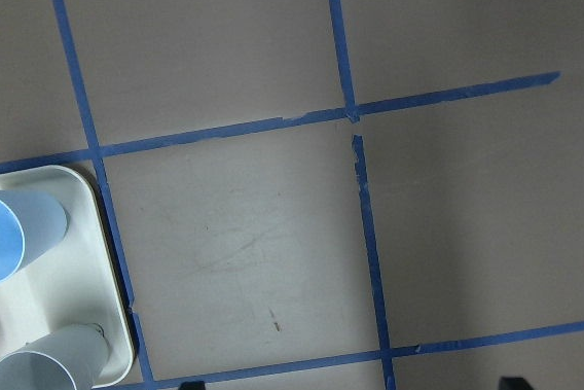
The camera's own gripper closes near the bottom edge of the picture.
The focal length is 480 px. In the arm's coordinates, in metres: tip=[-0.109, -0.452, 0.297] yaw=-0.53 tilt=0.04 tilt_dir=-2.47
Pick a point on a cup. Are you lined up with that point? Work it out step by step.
Cup: at (40, 381)
Where the gripper would land: (331, 232)
Offset right in the image: about -0.274 m
Offset up in the image: about -0.132 m
Image right, in the arm's axes = (cos(yaw), sin(yaw)) = (cos(-0.53), sin(-0.53)) = (0.863, -0.506)
Image up, in the arm's axes = (-sin(yaw), cos(yaw)) = (0.506, 0.863)
Move = offset right * image right + offset up * image up = -0.274 * (0.863, -0.506) + (-0.132) * (0.506, 0.863) = (-0.303, 0.025) m
Goal = tip + move = (-0.109, -0.452) + (-0.303, 0.025) = (-0.412, -0.427) m
Length of the move = sqrt((-0.303)^2 + 0.025^2) = 0.304 m
Lined up (within 0.02 m)? 0.304 >= 0.02, so no
